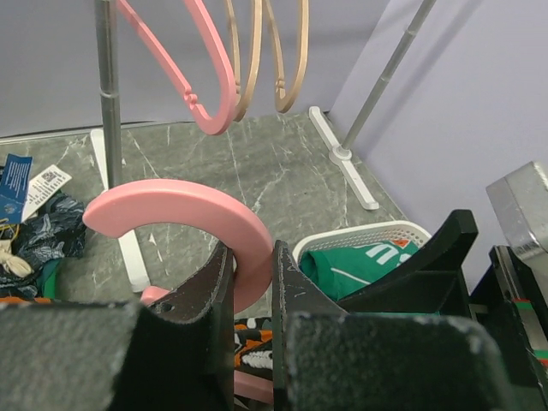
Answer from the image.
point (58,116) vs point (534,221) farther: Point (58,116).
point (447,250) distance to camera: 7.9 in.
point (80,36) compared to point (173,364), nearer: Point (173,364).
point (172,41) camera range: 26.3 in.
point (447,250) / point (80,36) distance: 26.0 in.
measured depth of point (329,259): 23.7 in.
